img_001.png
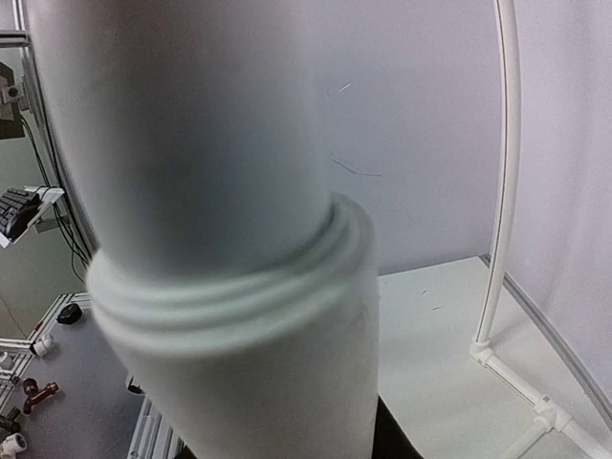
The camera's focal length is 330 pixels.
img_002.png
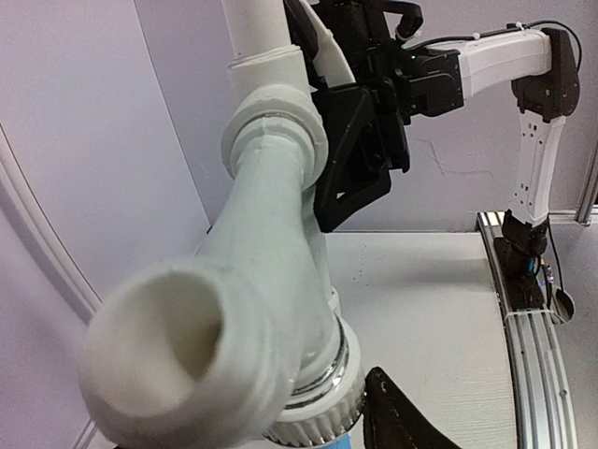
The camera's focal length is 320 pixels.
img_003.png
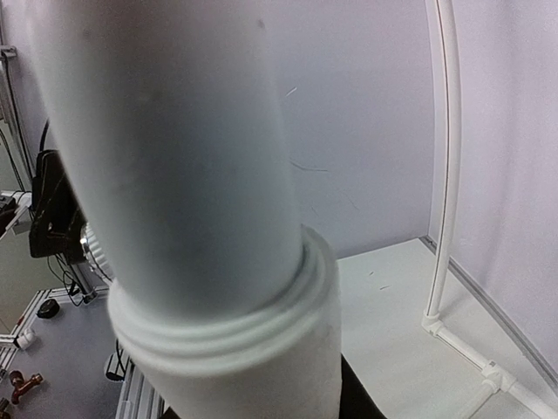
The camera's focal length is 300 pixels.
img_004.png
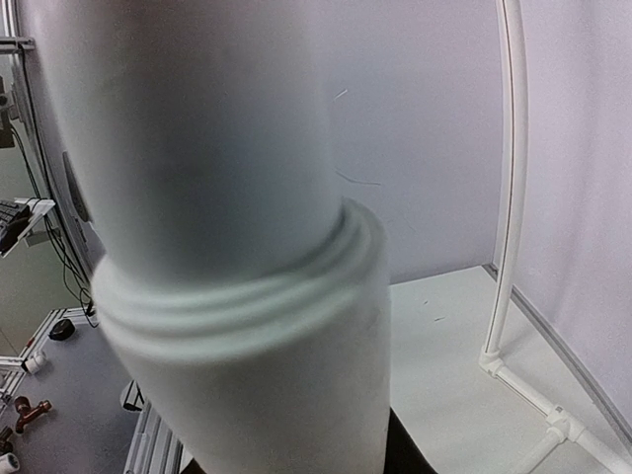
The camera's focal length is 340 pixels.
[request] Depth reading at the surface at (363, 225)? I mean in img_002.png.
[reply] roughly 79.6 centimetres
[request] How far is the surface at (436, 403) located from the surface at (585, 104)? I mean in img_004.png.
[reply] roughly 56.8 centimetres
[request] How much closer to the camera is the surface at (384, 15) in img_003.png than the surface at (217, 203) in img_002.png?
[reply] 30.5 centimetres
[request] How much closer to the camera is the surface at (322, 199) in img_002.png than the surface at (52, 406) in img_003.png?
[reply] 29.7 centimetres
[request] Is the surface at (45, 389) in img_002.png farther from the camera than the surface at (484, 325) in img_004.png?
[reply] no
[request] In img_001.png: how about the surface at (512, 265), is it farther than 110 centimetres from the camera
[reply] no
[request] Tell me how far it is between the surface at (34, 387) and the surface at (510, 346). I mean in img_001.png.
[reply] roughly 102.0 centimetres
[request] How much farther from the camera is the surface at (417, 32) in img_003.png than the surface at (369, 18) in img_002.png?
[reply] 39.0 centimetres
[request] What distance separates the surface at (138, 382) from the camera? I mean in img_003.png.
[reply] roughly 50.6 centimetres
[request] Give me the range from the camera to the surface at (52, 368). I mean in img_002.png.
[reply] roughly 42.0 centimetres
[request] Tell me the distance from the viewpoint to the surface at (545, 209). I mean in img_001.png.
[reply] roughly 56.1 centimetres
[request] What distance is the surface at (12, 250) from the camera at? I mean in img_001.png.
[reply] roughly 94.3 centimetres
